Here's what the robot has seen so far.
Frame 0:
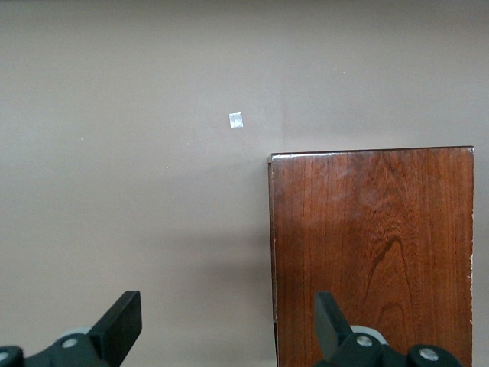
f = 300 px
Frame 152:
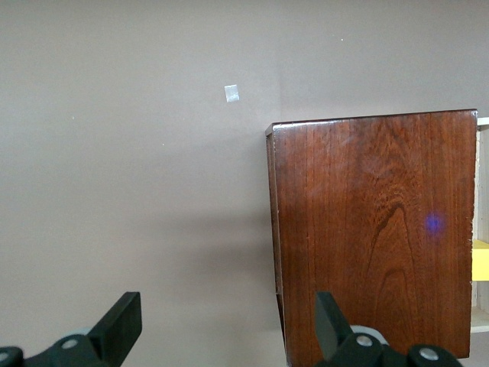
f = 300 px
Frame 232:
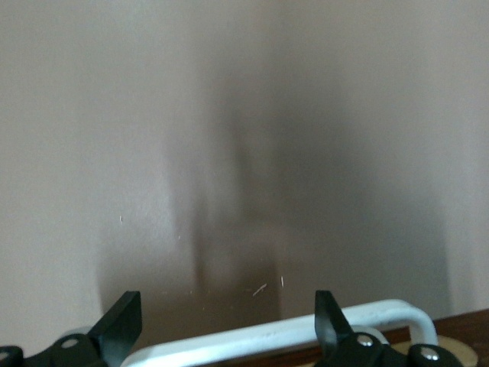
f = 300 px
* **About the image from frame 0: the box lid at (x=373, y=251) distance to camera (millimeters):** 382
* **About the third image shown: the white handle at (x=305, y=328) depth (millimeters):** 159
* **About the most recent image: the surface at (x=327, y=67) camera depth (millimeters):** 301
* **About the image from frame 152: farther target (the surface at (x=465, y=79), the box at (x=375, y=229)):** surface at (x=465, y=79)
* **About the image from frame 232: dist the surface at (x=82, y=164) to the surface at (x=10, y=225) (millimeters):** 84
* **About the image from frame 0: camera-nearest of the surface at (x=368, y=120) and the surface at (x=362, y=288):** surface at (x=362, y=288)
